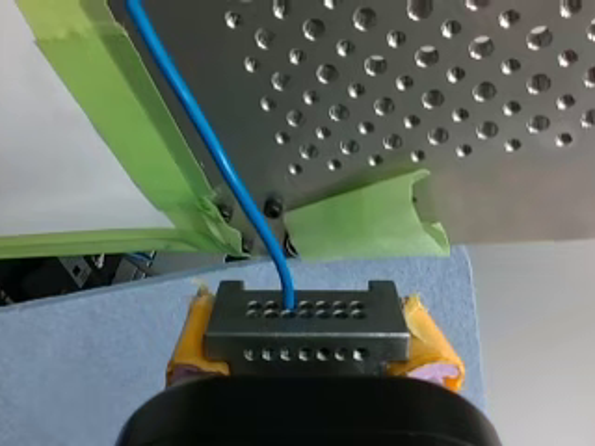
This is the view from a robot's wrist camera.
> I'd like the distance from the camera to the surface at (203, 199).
Roughly 306 mm from the viewpoint.
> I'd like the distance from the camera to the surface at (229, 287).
Roughly 123 mm from the viewpoint.
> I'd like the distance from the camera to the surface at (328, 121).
Roughly 253 mm from the viewpoint.
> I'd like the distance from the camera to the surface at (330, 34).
Roughly 220 mm from the viewpoint.
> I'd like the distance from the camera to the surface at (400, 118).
Roughly 245 mm from the viewpoint.
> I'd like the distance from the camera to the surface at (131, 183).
Roughly 311 mm from the viewpoint.
